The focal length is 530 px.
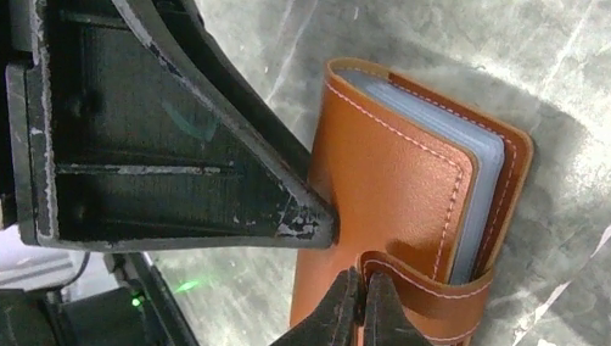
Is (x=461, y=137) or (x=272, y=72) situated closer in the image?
(x=461, y=137)

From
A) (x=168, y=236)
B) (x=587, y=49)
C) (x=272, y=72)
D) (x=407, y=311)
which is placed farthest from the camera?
(x=272, y=72)

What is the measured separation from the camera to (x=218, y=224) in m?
0.169

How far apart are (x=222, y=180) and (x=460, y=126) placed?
7.3 centimetres

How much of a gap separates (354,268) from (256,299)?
0.533 ft

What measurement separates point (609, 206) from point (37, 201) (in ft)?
0.483

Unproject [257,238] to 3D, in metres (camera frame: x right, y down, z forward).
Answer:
(-0.014, 0.021, 0.168)

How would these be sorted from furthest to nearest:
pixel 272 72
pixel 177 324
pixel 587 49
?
pixel 177 324 → pixel 272 72 → pixel 587 49

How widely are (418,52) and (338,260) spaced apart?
7.1 cm

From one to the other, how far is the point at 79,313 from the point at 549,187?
0.392 metres

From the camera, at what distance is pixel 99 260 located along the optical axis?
52.0 centimetres

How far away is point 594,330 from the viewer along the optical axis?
12.6 cm

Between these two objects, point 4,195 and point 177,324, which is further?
point 177,324

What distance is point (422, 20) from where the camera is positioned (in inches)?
6.29

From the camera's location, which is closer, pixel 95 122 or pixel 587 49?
pixel 587 49

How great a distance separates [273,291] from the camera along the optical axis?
28.0 cm

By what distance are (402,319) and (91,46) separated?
11.0 cm

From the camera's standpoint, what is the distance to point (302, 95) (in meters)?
0.222

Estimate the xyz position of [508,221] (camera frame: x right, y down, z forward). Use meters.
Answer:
(0.055, 0.013, 0.136)

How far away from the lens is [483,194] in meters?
0.130

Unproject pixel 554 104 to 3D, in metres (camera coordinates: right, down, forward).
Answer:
(0.062, -0.018, 0.127)

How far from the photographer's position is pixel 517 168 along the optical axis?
132 millimetres

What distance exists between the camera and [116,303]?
0.439 m
